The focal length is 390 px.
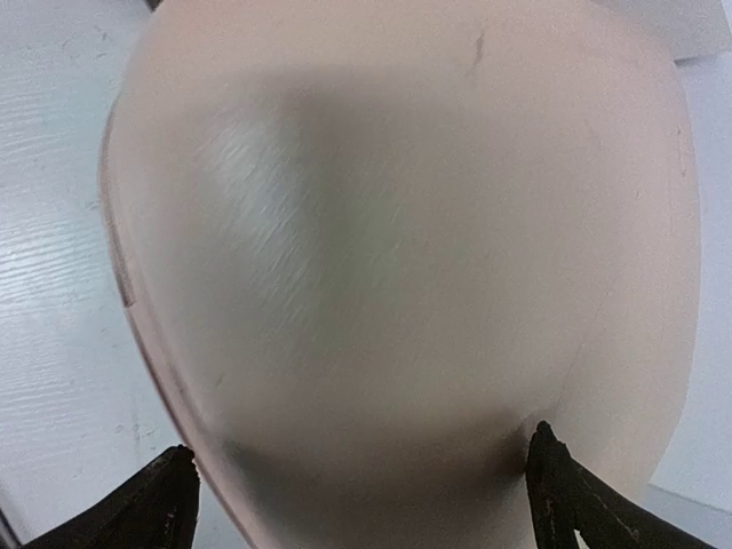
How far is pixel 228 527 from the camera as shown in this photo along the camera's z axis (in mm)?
285

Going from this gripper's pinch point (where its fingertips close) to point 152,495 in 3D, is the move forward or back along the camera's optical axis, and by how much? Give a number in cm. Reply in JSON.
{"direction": "back", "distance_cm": 2.2}

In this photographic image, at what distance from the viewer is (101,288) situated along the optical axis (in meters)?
0.225

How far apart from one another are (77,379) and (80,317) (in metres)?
0.044

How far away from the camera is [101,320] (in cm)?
22.6

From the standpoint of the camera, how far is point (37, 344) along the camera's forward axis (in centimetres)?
20.2

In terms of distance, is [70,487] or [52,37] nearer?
[52,37]

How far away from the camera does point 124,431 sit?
0.779 ft

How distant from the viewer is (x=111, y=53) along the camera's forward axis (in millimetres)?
207

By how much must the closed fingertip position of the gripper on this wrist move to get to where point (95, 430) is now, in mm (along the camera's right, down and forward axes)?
(-191, 60, 132)

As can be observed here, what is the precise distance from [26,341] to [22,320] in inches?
0.56

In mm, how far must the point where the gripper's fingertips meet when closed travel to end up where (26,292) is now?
246

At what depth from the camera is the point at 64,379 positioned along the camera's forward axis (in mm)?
213

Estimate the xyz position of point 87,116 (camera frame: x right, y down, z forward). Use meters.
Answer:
(-0.182, -0.108, 0.206)

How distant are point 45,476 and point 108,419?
78mm

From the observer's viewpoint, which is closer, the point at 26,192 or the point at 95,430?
the point at 26,192

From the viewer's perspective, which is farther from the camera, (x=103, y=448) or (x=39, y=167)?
(x=103, y=448)

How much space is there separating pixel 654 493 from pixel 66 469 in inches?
30.22

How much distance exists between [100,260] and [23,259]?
5.7 cm

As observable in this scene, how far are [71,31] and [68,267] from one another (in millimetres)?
169

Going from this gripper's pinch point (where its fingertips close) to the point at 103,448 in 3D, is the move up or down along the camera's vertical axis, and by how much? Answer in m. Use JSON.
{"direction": "down", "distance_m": 0.076}

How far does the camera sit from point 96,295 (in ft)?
0.733

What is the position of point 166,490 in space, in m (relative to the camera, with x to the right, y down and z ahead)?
(-0.046, 0.051, 0.078)

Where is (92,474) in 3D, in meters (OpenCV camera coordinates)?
(-0.201, 0.149, 0.223)

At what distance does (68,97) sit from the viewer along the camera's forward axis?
196 mm
